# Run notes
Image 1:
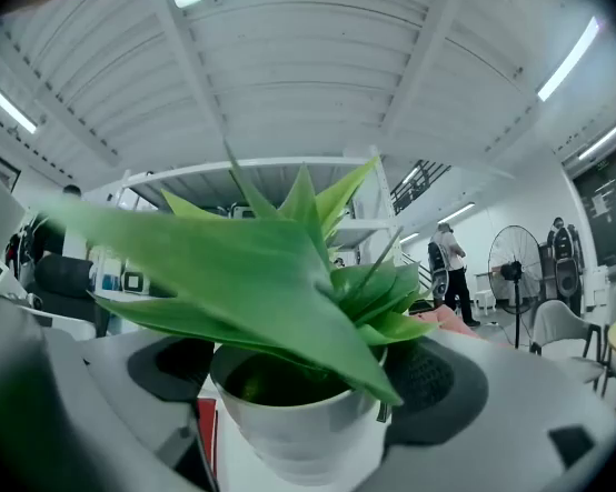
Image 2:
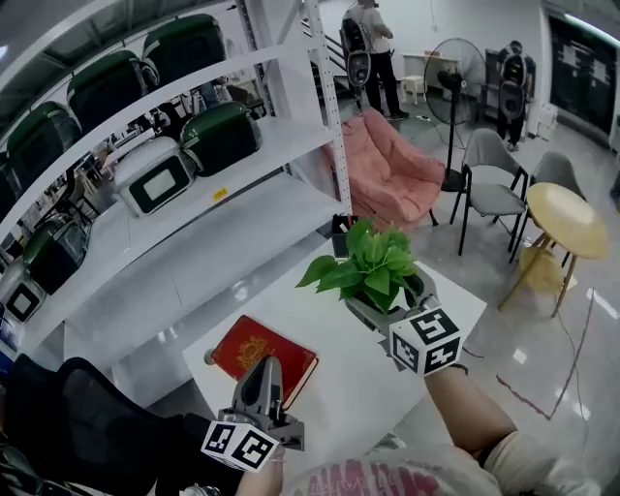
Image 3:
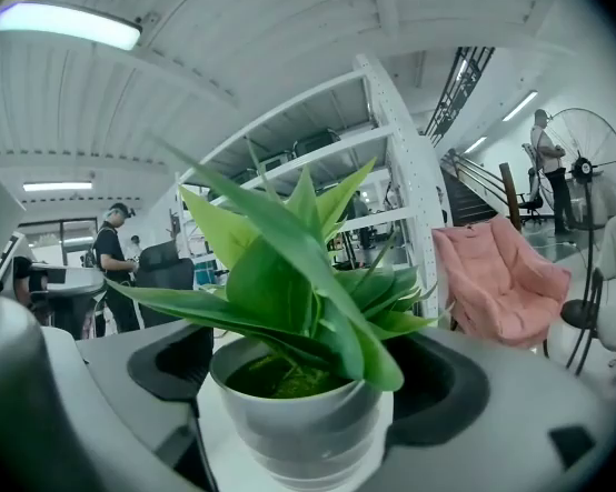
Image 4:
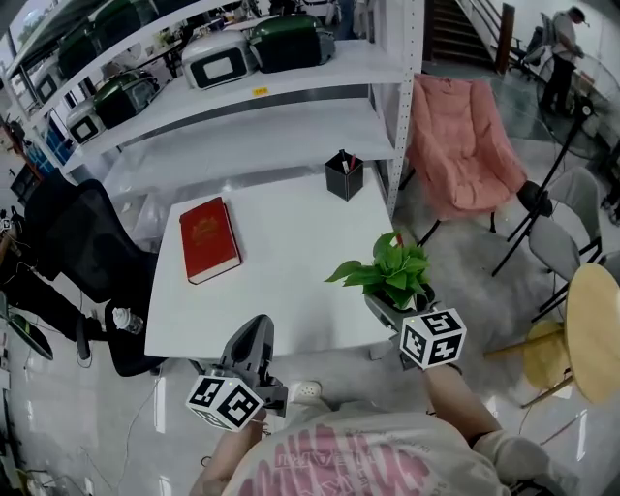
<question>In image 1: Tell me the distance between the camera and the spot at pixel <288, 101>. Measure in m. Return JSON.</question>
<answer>{"estimate_m": 1.43}</answer>
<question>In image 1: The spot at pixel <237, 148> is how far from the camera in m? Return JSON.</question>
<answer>{"estimate_m": 1.86}</answer>
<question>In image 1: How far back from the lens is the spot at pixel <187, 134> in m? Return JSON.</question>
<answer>{"estimate_m": 1.58}</answer>
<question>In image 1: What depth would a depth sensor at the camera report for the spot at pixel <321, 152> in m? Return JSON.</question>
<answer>{"estimate_m": 1.94}</answer>
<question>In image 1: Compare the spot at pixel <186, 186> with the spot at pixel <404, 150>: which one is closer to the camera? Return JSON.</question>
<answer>{"estimate": "spot at pixel <186, 186>"}</answer>
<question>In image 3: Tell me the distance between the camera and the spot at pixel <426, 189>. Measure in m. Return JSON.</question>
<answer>{"estimate_m": 1.04}</answer>
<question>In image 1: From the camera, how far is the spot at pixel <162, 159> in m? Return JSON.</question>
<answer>{"estimate_m": 1.78}</answer>
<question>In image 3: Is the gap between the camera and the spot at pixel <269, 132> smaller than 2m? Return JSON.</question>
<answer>{"estimate": true}</answer>
